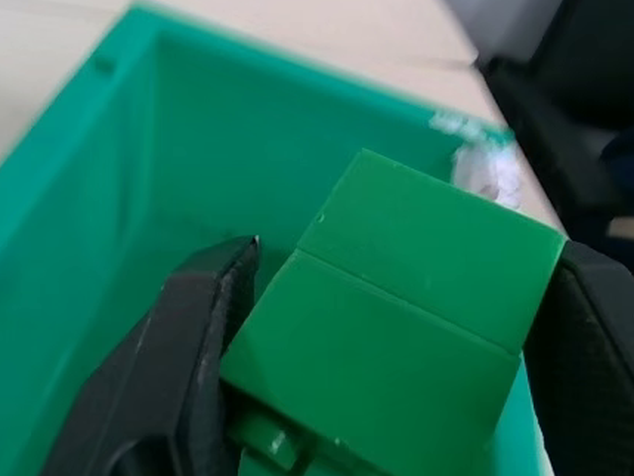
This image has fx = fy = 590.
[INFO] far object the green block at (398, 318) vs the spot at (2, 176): spot at (2, 176)
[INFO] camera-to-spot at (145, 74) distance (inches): 6.8
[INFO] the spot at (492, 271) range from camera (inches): 3.2
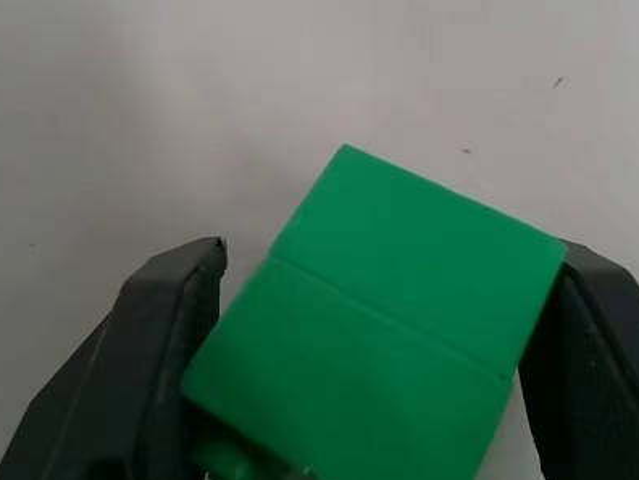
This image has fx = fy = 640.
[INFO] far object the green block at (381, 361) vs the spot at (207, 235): spot at (207, 235)
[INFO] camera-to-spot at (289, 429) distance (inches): 2.8
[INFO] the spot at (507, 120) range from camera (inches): 4.9
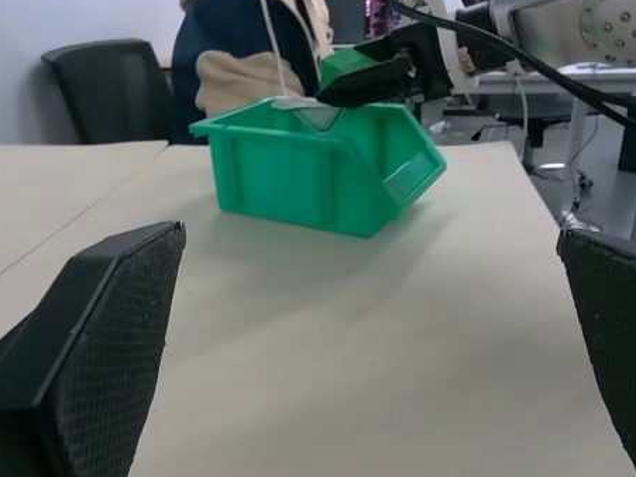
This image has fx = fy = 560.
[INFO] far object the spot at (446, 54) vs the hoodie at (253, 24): hoodie at (253, 24)
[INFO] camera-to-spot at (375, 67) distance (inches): 16.2
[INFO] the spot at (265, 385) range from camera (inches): 10.9
